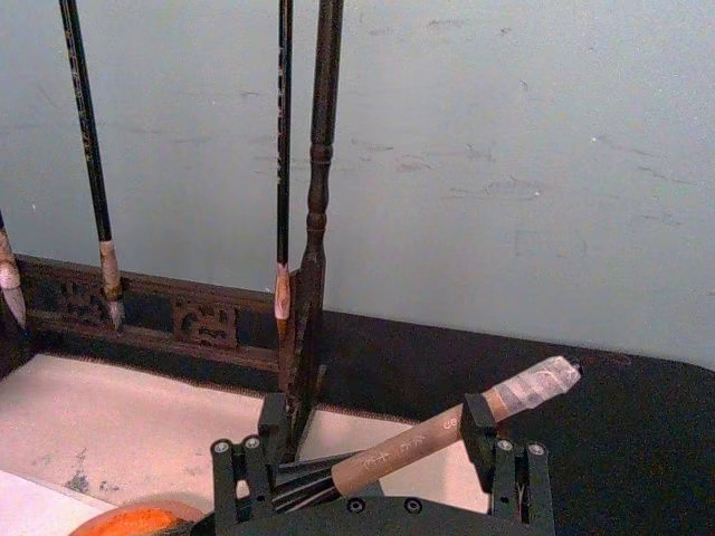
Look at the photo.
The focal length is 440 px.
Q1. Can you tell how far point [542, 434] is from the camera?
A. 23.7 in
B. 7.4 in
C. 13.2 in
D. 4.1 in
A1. C

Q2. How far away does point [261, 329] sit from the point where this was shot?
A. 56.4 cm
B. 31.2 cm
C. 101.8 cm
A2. B

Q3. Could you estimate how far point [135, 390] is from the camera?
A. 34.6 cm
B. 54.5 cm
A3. A

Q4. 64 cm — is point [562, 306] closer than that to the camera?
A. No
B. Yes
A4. B

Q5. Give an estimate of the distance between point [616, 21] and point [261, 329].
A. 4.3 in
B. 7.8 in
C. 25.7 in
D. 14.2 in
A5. D

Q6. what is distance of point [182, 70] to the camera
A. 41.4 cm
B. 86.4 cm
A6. A

